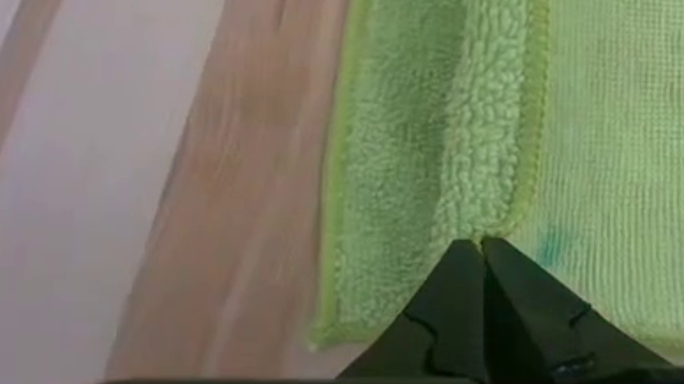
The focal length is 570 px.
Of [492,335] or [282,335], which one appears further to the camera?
[282,335]

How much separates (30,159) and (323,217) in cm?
6.5

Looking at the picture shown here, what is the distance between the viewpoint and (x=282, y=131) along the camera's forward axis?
0.14m

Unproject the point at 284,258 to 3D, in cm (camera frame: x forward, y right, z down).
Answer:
(13.5, -1.3, 1.5)

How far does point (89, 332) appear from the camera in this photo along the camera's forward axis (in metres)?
0.13

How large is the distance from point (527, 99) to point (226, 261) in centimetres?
8.0

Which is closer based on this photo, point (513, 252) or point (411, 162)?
point (513, 252)

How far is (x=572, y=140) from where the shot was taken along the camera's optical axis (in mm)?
136

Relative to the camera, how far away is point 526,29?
13.7 cm

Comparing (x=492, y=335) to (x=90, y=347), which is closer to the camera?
(x=492, y=335)

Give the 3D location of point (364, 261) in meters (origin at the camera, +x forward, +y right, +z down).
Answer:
(0.132, 0.005, 0.016)

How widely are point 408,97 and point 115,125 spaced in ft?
0.22

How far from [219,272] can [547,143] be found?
8.3 centimetres

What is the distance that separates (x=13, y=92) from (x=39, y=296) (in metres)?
0.05

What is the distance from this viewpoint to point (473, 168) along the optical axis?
130 mm

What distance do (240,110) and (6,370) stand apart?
0.07 m

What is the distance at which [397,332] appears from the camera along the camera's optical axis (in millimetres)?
69

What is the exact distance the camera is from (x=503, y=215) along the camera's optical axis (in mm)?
129

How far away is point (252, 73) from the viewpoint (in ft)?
0.46

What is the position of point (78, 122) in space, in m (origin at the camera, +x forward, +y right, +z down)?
(0.137, -0.059, -0.016)

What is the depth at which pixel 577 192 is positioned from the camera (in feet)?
0.44
